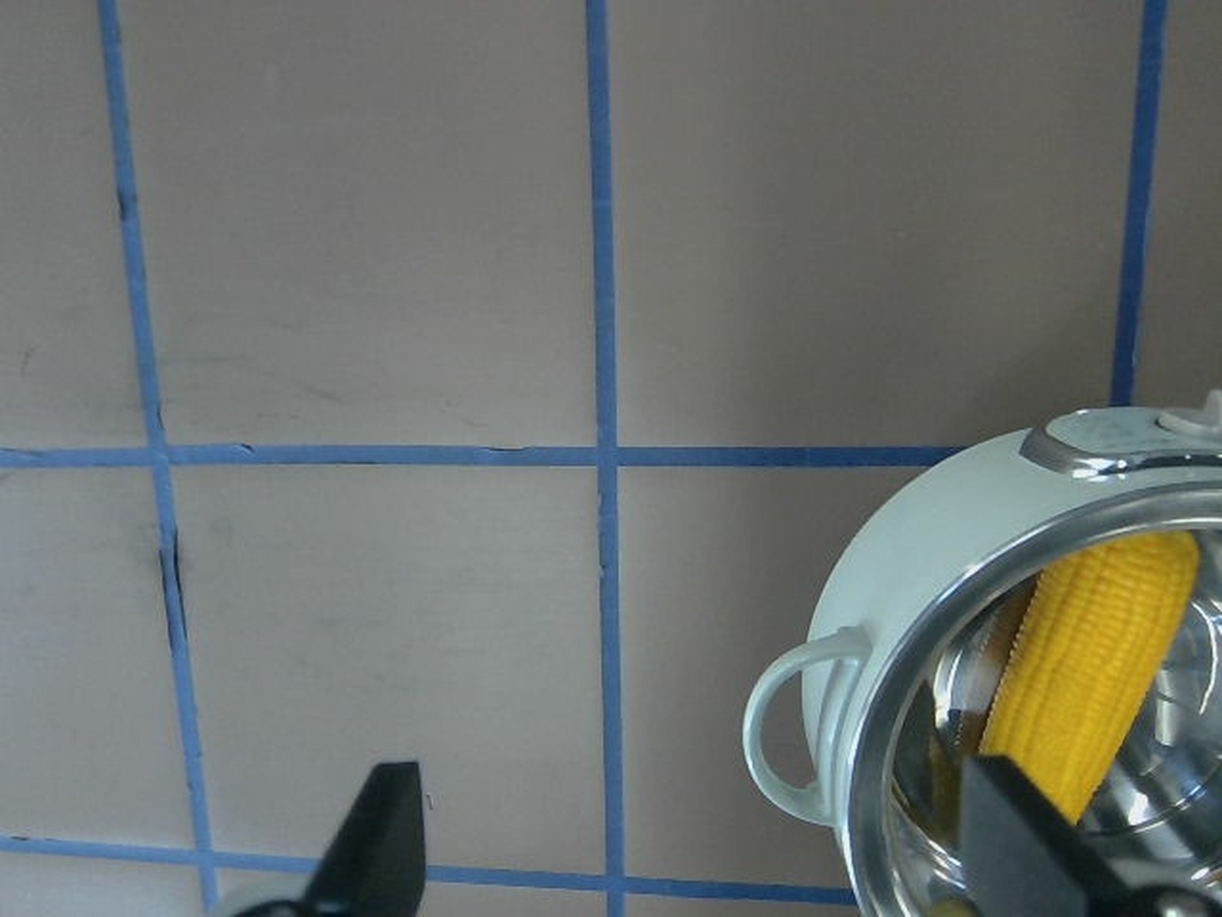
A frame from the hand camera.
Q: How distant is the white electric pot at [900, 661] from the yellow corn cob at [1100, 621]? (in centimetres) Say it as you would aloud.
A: Nine centimetres
